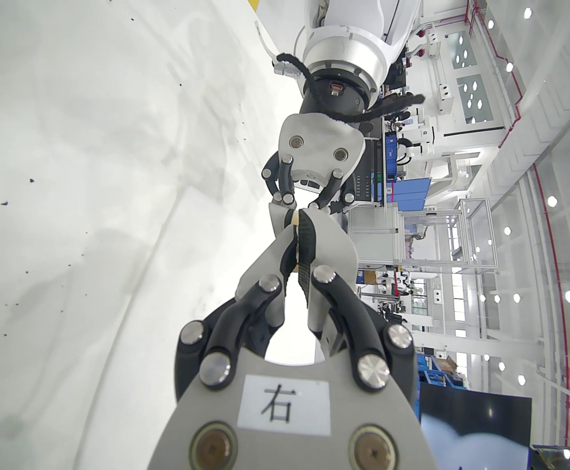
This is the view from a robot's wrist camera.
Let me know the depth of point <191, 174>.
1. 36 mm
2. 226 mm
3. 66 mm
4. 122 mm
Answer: 2.
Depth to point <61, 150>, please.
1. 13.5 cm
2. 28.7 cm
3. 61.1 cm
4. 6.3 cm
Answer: 1.
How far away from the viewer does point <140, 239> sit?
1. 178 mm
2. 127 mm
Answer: 1.
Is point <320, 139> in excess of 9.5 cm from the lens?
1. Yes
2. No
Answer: 1.
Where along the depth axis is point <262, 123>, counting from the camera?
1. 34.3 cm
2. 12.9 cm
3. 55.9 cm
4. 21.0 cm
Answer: 1.
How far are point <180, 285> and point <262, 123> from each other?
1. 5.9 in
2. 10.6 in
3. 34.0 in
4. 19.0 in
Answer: 2.
